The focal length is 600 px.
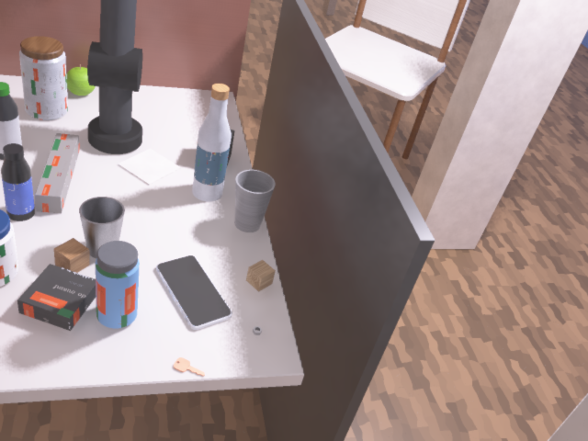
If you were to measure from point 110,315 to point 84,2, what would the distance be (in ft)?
2.54

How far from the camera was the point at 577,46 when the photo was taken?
1743 mm

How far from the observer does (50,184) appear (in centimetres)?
106.5

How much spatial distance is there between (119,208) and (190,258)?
0.14 meters

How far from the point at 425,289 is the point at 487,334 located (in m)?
0.24

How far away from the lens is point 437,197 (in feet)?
6.67

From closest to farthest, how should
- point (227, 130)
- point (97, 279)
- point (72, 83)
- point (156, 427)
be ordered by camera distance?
1. point (97, 279)
2. point (227, 130)
3. point (72, 83)
4. point (156, 427)

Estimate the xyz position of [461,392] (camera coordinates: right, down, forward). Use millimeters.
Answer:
(479, 492, 1725)

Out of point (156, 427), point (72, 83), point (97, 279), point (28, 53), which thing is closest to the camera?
point (97, 279)

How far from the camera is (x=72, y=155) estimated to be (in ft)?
3.74

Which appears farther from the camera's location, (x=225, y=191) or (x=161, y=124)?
(x=161, y=124)

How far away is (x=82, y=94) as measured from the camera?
135.8cm

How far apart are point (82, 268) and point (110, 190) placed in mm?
215

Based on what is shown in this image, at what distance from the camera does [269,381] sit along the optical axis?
900 mm

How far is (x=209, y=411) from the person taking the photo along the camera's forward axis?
1527 mm

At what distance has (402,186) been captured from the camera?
830mm

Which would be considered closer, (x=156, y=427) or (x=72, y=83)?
(x=72, y=83)

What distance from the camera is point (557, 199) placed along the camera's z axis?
8.646 ft

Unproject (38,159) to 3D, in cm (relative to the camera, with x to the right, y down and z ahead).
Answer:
(-49.7, -11.9, 117.3)

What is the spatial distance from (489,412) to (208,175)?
109.5cm

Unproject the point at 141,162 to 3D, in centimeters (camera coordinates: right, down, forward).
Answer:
(-31.0, -11.8, 122.4)

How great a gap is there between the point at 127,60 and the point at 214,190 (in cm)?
29.1

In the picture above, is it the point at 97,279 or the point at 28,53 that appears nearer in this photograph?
the point at 97,279
